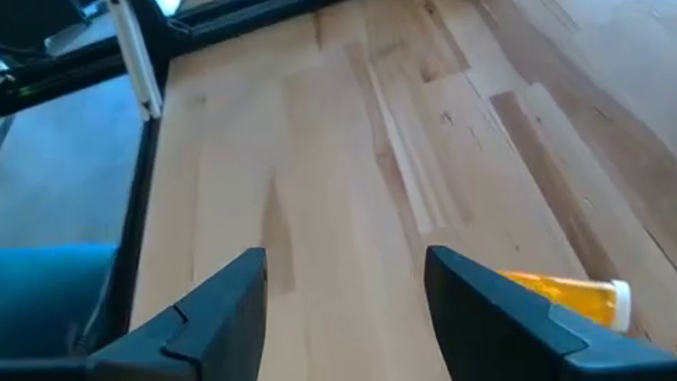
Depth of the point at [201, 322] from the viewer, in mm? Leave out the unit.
67
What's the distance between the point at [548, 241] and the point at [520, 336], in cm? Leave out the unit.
25.3
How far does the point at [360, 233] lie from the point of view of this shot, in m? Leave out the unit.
0.335
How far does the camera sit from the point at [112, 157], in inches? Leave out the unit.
72.3
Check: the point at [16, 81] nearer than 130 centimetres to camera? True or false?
true
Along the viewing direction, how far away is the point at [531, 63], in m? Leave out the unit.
0.397
